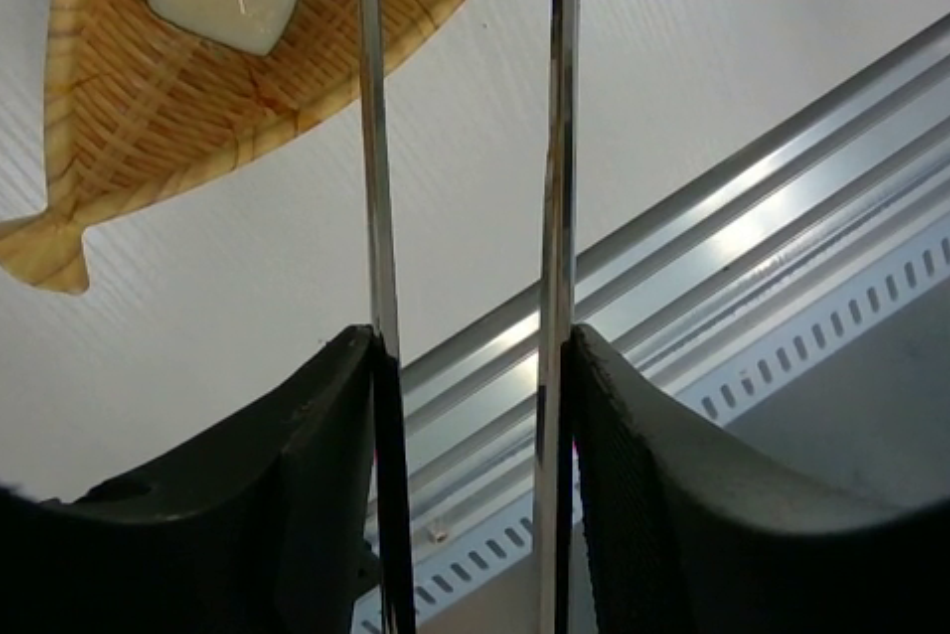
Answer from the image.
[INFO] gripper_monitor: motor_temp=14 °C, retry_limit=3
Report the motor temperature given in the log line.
The motor temperature is 14 °C.

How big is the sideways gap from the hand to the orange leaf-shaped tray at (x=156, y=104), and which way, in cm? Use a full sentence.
The left/right displacement of the orange leaf-shaped tray at (x=156, y=104) relative to the tool tip is 9.8 cm to the left.

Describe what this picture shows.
Two dark gripper jaws holding thin metallic prongs point over a pale surface, with a tan woven-patterned object with a tail-like end at the upper left and a ridged silver metal track running diagonally at the right.

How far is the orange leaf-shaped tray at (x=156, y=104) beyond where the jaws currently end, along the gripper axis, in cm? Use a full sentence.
The approach-axis offset between the TCP and the orange leaf-shaped tray at (x=156, y=104) is 10.6 cm.

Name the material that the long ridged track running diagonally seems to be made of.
Shiny metal, perhaps aluminium

